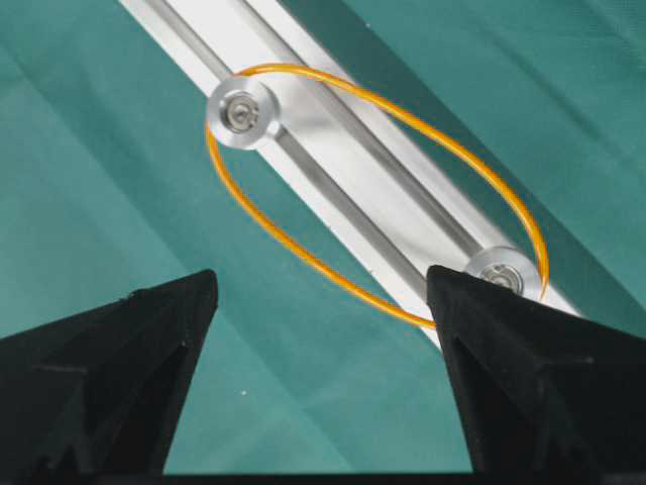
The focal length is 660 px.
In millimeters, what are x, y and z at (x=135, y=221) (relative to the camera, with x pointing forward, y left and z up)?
(399, 111, 19)

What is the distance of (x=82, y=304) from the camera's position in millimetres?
412

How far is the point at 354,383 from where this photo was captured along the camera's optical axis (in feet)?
1.195

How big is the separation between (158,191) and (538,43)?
0.742ft

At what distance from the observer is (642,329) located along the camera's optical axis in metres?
0.322

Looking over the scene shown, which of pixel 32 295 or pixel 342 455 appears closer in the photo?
pixel 342 455

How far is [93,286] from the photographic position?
40.9 cm

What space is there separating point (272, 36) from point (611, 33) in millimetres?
169

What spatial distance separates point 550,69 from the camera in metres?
0.326

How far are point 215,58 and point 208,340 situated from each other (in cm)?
16.1

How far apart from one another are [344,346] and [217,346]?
7.7cm

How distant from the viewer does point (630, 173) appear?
1.046 feet

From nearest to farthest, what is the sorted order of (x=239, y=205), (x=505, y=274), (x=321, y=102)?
(x=505, y=274) → (x=321, y=102) → (x=239, y=205)

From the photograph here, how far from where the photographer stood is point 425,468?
14.00 inches

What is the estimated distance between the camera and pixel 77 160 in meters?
0.408

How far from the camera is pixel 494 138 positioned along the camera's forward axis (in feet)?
1.104

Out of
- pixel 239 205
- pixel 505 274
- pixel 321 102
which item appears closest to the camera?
pixel 505 274

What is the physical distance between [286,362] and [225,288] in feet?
0.182

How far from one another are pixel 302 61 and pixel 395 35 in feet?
0.170

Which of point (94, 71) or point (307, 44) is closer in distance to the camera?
point (307, 44)

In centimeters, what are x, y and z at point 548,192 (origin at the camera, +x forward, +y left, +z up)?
(33.0, -11.6, 3.0)

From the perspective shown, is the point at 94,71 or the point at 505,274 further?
the point at 94,71

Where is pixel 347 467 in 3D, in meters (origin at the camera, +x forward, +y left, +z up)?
(0.368, -0.016, -0.121)
